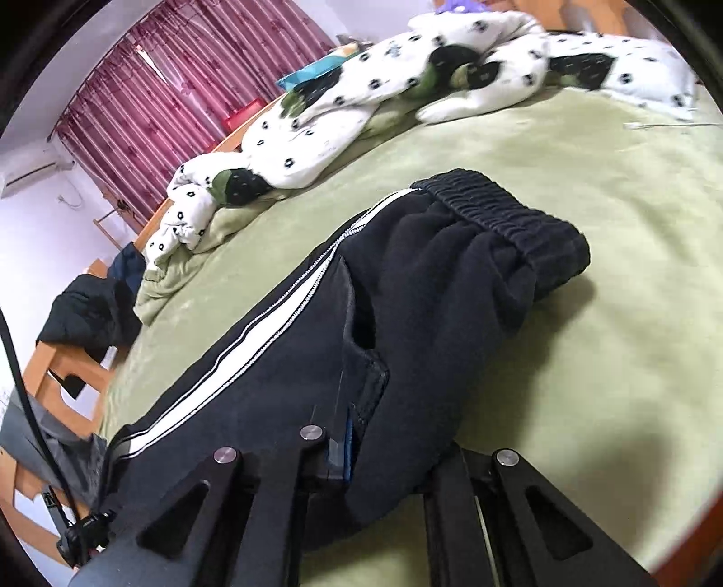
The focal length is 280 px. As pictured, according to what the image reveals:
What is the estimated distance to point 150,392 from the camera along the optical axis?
1.393 feet

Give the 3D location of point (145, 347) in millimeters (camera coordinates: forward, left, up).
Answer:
(662, 694, -128)

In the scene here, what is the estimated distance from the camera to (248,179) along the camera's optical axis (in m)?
0.602

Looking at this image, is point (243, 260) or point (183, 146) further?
point (183, 146)

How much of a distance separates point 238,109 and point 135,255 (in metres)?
1.597

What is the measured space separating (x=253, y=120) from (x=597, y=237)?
42.21 inches

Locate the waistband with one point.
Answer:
[506,211]

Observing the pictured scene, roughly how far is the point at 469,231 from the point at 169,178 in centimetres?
265.7

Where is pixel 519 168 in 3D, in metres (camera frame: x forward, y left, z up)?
(0.238, -0.162, 0.148)

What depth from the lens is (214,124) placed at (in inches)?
65.80

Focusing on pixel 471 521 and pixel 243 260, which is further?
pixel 243 260

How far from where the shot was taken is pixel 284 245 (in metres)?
0.435

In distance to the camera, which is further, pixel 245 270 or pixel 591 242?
pixel 245 270

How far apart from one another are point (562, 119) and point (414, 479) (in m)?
0.460

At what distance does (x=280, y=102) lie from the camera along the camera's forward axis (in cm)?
57.4

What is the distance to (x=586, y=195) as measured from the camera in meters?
0.168

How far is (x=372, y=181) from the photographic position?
1.371ft

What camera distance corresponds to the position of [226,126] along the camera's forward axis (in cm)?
171.6
